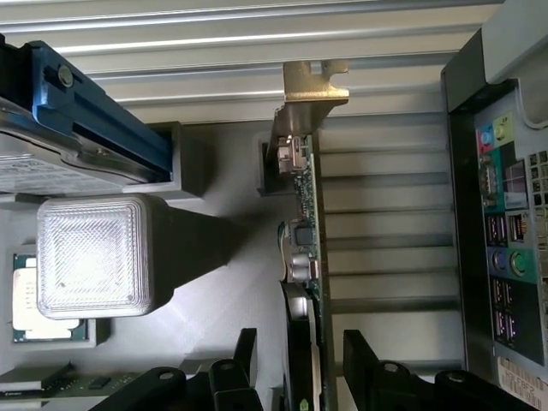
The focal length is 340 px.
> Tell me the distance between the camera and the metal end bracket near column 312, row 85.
9.6 centimetres
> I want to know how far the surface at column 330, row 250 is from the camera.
22.0 centimetres
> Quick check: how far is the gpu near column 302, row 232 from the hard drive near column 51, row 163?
10.3 centimetres
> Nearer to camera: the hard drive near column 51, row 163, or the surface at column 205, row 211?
the hard drive near column 51, row 163
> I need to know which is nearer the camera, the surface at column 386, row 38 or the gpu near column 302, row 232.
the gpu near column 302, row 232
